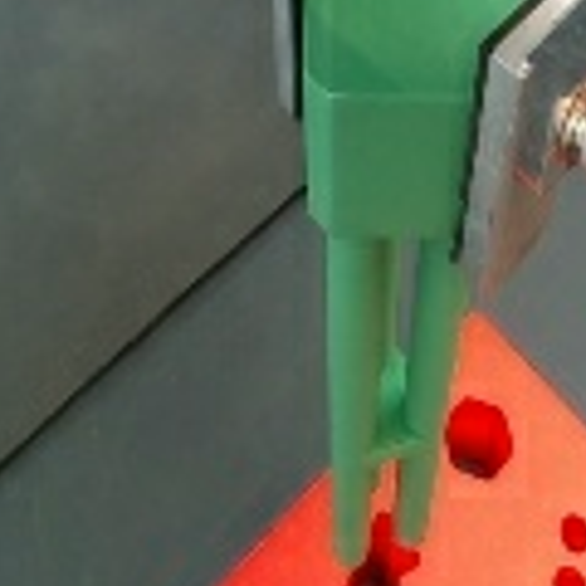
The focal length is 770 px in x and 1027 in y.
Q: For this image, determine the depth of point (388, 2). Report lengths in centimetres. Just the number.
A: 13.4
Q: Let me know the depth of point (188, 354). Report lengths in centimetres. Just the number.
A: 45.6
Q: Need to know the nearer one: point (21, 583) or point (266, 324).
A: point (21, 583)
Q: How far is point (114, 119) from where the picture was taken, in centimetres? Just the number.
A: 43.8
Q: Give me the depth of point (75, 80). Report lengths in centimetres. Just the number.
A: 42.3
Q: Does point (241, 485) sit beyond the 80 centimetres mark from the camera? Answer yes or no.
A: no
